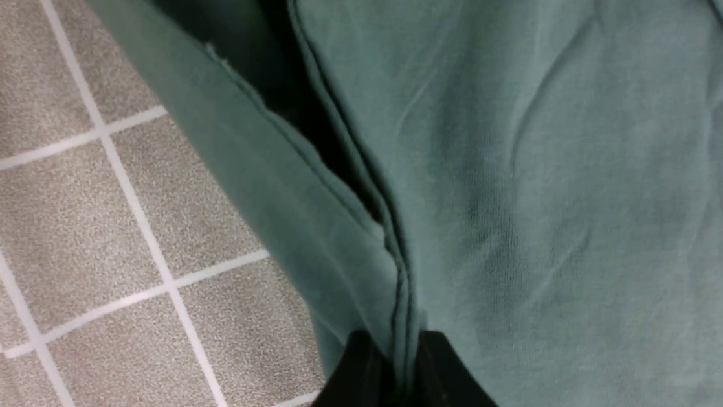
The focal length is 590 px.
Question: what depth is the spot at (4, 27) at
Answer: 16.3 centimeters

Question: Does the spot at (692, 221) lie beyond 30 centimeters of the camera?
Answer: No

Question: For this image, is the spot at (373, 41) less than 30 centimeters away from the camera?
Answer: Yes

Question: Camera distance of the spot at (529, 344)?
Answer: 17.3 centimeters

